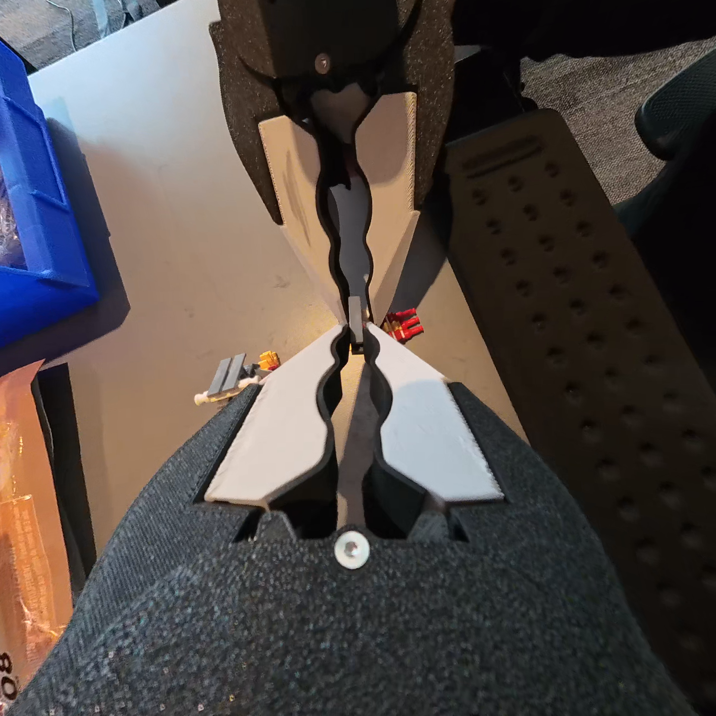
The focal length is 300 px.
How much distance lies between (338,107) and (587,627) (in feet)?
0.596

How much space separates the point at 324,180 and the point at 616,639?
16.3 cm

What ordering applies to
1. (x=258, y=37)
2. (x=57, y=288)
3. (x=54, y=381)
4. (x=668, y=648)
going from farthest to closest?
(x=54, y=381) > (x=57, y=288) > (x=668, y=648) > (x=258, y=37)

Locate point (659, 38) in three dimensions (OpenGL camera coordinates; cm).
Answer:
(19.6, 20.9, -19.6)

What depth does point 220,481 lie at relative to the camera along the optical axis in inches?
2.62

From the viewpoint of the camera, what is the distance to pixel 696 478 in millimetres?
159

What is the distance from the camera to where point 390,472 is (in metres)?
0.069

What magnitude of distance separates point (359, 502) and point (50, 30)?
211.8 centimetres

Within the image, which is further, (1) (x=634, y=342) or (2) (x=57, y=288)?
(2) (x=57, y=288)

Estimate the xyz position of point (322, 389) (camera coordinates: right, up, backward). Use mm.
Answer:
(-11, -10, -93)

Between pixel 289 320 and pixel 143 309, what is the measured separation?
0.117 m

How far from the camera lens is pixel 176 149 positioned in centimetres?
24.3

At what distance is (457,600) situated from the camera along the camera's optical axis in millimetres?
45

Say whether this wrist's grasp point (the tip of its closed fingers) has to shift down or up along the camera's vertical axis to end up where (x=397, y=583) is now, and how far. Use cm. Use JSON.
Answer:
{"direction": "down", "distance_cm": 5.1}

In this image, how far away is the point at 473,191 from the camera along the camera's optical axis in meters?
0.191

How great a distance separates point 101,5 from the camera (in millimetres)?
1170

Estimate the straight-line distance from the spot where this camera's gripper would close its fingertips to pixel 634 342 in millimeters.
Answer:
158

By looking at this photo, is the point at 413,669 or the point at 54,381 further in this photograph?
the point at 54,381

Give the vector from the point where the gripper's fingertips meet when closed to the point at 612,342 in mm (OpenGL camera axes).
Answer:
(145, -6, -20)

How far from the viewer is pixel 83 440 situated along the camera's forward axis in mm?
227

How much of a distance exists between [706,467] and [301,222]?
245 mm

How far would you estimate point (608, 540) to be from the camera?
6.36 inches

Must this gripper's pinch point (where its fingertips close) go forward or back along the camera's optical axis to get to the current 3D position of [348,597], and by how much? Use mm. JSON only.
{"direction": "back", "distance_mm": 106}

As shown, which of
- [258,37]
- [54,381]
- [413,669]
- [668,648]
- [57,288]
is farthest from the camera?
[54,381]

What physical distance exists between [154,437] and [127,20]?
69.72 inches

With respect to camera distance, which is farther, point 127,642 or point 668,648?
point 668,648

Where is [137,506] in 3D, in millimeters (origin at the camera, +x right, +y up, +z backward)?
(-45, -31, -62)
